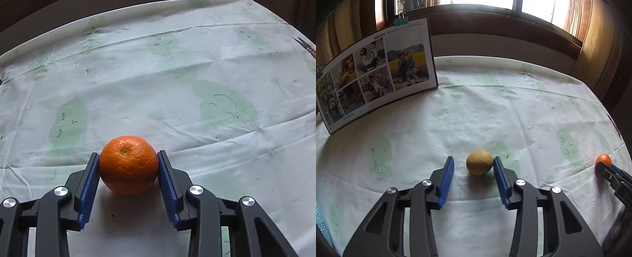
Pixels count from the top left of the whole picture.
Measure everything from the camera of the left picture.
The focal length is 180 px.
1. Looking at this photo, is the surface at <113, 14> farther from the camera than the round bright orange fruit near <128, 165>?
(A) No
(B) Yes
B
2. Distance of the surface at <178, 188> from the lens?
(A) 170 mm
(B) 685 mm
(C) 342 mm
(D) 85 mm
D
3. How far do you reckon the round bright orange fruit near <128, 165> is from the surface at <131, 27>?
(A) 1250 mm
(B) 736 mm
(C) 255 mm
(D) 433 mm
C
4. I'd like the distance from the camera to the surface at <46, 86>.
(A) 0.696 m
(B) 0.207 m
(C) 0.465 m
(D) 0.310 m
B
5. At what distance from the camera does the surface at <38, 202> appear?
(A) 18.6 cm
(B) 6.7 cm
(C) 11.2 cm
B
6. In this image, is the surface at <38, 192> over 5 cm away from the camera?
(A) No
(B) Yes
B
